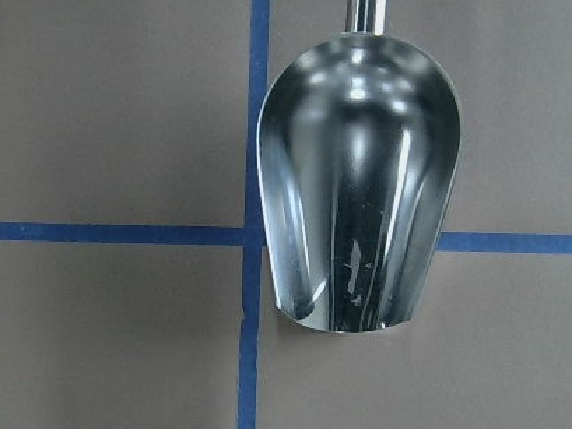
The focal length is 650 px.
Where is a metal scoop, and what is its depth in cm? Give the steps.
Location: (360, 125)
Edge pixels: (259, 123), (459, 123)
Span in the image = 459 - 259 = 200 px
Physical span ≈ 9.4 cm
Distance = focal length * physical span / span in the image = 650 * 9.4 / 200 = 30.6 cm
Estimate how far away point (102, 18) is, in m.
0.361
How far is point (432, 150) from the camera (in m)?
0.309
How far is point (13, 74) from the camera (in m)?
0.362
